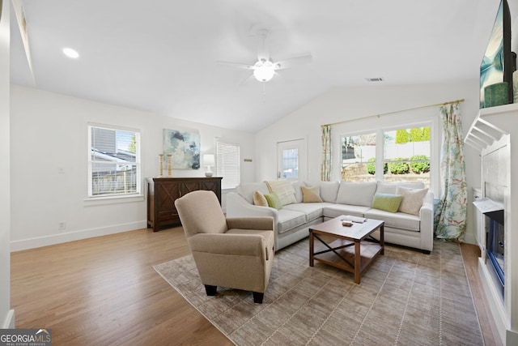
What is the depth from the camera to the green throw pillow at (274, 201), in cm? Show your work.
Edges: (270, 193), (278, 209)
Actual size parallel to the image plane ≈ 30.1 cm
Apparent size = √((278 − 270)² + (209 − 193)²) = 18 px
Focal length ≈ 200 px
Depth = focal length × actual size ÷ apparent size = 200 × 30.1 ÷ 18 = 334.4 cm
